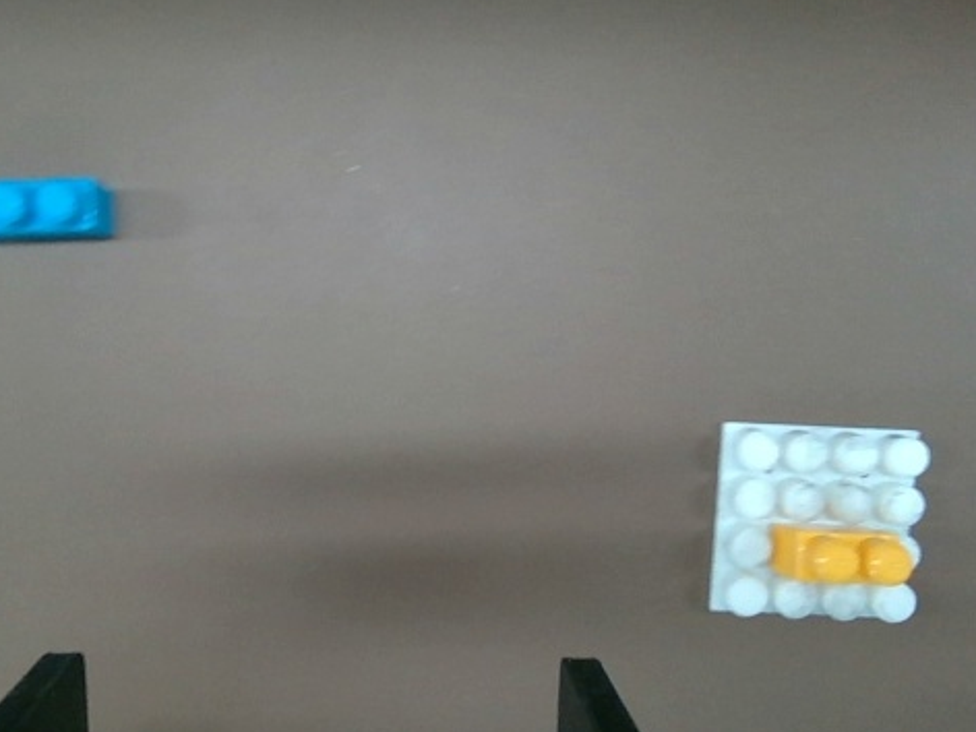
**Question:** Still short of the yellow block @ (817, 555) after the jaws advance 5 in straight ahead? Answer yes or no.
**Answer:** Yes.

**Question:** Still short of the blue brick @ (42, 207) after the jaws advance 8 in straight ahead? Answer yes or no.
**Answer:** Yes.

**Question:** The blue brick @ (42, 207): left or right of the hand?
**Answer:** left

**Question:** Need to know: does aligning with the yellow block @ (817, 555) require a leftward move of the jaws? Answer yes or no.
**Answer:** No.

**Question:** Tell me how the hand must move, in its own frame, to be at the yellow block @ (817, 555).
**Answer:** Right: 10.9 in; down: 3.0 in; forward: 12.3 in.

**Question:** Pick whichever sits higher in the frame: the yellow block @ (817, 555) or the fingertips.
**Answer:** The yellow block @ (817, 555).

